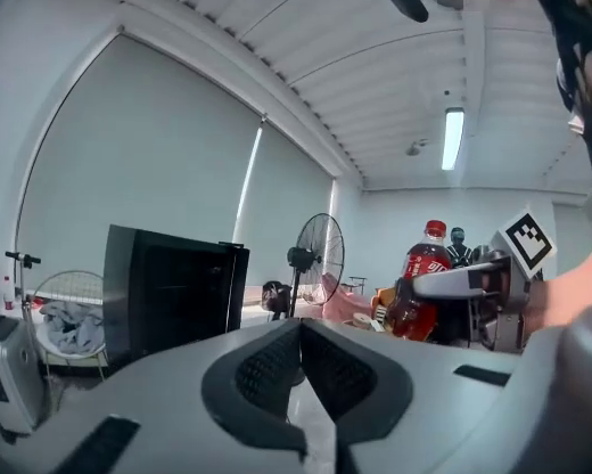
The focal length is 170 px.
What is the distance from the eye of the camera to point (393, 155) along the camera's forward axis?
258.1cm

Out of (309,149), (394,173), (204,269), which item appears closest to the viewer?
(204,269)

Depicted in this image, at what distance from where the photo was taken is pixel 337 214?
2.997m

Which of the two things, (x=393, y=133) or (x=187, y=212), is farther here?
(x=393, y=133)

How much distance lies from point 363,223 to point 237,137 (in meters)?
3.081

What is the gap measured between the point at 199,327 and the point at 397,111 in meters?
2.756

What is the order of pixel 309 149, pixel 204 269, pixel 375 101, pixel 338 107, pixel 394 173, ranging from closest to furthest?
pixel 204 269 < pixel 375 101 < pixel 338 107 < pixel 309 149 < pixel 394 173

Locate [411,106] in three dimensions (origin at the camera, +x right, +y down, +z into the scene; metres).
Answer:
(1.390, -1.568, 1.523)

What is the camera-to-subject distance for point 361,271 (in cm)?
348.8

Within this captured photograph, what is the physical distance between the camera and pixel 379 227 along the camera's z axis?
3479mm

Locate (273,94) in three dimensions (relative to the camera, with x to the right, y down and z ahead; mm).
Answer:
(-252, -1595, 1574)

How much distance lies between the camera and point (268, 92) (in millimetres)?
1555

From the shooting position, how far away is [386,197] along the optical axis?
11.504 ft

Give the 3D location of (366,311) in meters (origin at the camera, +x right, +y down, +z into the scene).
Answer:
(0.816, 0.878, 1.843)

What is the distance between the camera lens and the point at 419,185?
304.1 cm

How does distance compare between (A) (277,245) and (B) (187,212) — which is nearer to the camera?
(B) (187,212)

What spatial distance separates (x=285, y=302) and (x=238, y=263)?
1.332 m

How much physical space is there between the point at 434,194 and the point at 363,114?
237.9 cm

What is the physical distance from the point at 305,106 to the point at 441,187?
121.47 inches

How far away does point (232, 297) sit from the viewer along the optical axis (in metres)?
0.645

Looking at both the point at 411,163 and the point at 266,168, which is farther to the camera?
the point at 411,163

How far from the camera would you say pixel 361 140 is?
241.0cm

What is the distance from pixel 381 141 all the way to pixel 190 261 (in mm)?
2949
